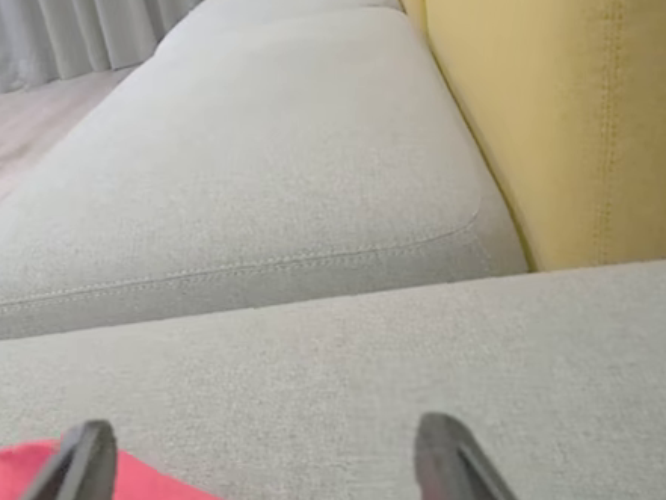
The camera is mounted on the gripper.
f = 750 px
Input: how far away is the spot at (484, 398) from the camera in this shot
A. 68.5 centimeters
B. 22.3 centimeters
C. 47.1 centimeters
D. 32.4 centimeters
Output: D
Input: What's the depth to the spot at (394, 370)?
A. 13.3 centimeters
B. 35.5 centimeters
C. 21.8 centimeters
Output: B
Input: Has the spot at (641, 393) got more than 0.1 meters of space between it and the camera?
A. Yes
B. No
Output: A
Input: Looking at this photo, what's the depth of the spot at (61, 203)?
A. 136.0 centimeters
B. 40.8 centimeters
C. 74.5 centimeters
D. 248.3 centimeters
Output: C
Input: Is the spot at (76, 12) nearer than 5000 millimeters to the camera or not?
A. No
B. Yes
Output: B
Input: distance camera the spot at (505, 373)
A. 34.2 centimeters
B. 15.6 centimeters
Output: A
